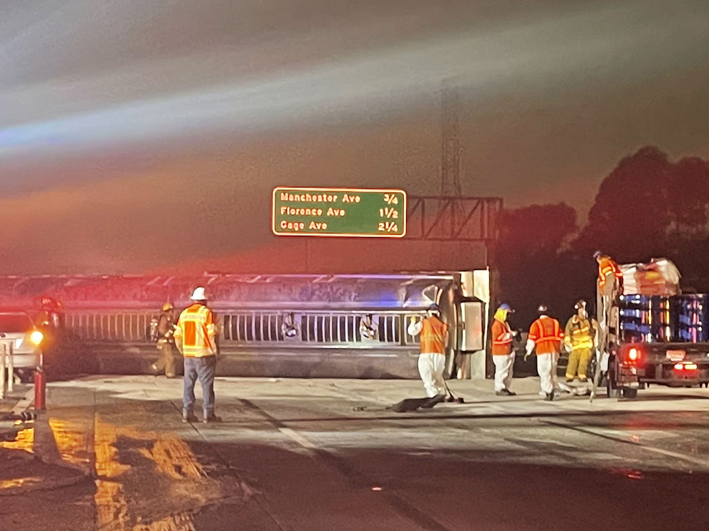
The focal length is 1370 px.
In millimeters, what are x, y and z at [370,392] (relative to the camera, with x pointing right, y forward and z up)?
(332, 27848, -2598)

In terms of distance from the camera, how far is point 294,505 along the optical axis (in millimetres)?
11185

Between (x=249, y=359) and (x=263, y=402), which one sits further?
(x=249, y=359)

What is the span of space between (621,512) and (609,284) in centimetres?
1446

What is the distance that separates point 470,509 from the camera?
11.0 metres

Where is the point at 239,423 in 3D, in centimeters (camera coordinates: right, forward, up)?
(-161, 1918, -222)

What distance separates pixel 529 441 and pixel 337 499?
19.0ft

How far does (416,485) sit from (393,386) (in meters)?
18.6

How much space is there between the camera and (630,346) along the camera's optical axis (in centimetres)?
2421

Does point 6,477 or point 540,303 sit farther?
point 540,303

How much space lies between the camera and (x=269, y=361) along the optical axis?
3504 cm

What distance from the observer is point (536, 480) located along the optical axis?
507 inches

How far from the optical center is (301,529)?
9.94 meters

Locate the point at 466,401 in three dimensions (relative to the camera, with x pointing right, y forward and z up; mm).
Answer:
(2016, 24565, -2453)

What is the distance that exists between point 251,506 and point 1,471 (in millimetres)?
3423

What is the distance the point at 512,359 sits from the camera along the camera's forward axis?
26837 mm

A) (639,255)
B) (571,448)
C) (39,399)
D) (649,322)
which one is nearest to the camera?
(571,448)

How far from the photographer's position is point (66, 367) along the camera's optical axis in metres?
36.1

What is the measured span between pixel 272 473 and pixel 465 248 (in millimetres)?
37261

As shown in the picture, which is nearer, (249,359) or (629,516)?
(629,516)

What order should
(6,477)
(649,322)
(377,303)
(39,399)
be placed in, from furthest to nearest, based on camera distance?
(377,303) > (649,322) > (39,399) > (6,477)

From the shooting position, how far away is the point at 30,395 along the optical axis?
25046 millimetres

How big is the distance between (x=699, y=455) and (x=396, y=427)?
4934 millimetres
